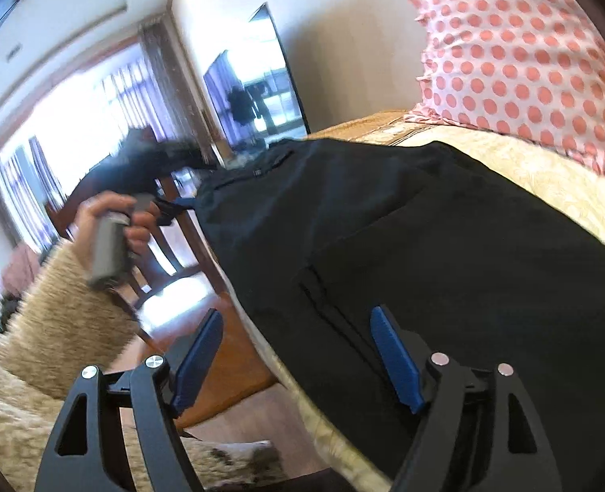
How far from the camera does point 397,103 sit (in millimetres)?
627

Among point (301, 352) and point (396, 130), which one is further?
point (396, 130)

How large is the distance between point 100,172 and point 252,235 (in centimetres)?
17.5

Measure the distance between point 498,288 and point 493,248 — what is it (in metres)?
0.037

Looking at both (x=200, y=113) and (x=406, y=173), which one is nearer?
(x=406, y=173)

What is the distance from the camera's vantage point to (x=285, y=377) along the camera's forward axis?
0.121m

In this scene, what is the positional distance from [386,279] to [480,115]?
409mm

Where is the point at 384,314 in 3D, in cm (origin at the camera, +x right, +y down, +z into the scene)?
(3.5, 2.9, 9.9)

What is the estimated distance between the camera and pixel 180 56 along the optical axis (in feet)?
7.332

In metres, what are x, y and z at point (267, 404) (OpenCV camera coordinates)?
(-0.129, 0.600, 0.799)

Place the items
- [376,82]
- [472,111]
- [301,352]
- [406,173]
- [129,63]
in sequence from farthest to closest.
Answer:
[129,63] → [376,82] → [472,111] → [406,173] → [301,352]

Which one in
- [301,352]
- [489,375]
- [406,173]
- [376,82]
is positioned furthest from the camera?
[376,82]

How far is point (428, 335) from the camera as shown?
113 mm

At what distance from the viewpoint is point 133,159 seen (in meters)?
0.205

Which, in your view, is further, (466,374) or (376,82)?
(376,82)

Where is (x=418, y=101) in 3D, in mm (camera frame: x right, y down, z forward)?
(329, -404, 556)

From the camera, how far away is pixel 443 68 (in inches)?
13.21

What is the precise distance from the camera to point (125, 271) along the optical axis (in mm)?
177

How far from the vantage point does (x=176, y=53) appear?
86.06 inches

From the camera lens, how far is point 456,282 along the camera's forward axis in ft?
0.430

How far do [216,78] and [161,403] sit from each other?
1731 mm

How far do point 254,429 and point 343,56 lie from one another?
4.491ft

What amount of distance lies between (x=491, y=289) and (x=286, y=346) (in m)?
0.128
